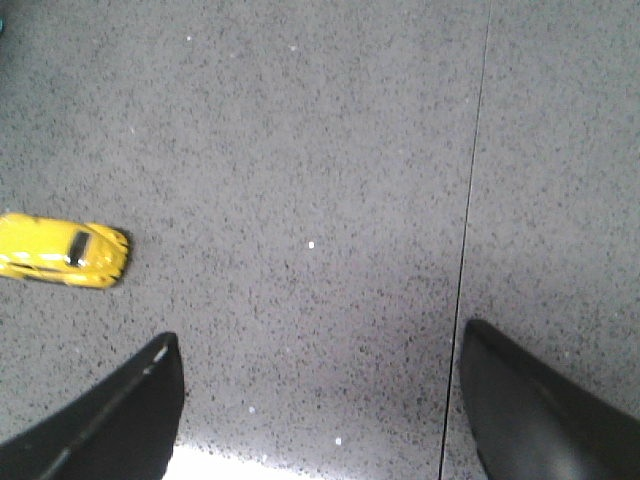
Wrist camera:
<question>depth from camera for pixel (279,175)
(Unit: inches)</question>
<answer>Somewhere near 14.8in.</answer>
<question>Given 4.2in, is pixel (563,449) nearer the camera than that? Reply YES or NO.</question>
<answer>YES.</answer>
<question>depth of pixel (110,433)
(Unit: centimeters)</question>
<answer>Roughly 7.8cm from the viewpoint.</answer>
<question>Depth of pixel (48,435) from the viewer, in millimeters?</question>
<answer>Estimated at 74mm.</answer>
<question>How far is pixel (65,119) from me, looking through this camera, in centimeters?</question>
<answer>42.2cm from the camera.</answer>
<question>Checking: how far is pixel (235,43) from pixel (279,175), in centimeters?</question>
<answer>13.6cm</answer>
